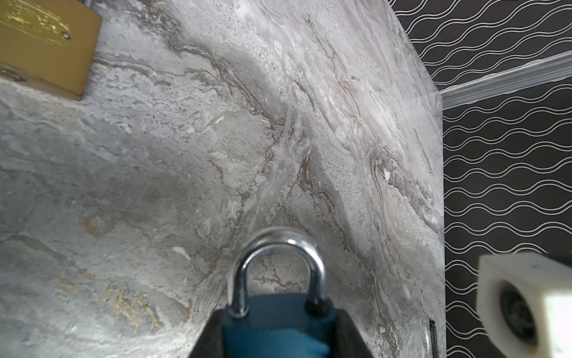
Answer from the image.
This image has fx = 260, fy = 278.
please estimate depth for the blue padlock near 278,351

7.9 cm

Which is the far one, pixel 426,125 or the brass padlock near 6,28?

Pixel 426,125

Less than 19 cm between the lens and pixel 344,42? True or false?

False

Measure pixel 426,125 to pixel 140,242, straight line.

59.5 cm

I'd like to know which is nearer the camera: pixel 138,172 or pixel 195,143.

Pixel 138,172

